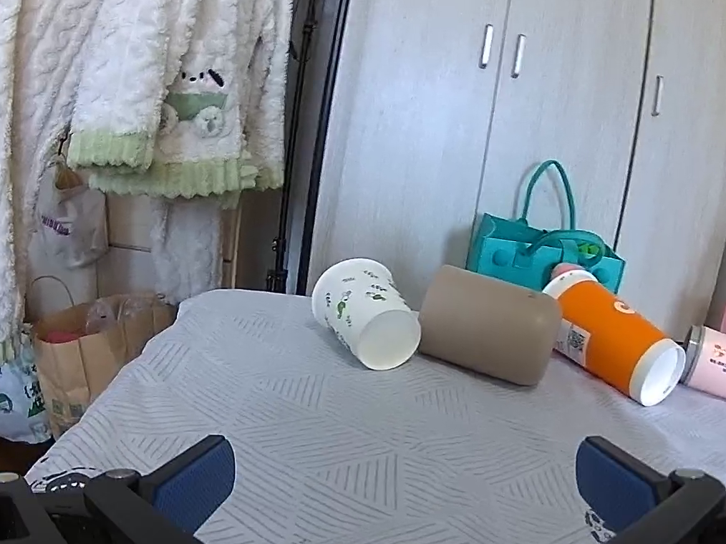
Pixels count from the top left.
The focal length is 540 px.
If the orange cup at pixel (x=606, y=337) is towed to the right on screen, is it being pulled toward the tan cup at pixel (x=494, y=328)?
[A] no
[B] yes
[A] no
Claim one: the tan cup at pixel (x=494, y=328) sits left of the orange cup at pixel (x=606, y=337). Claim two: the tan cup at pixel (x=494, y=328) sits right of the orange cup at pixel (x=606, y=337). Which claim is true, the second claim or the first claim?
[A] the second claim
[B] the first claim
[B] the first claim
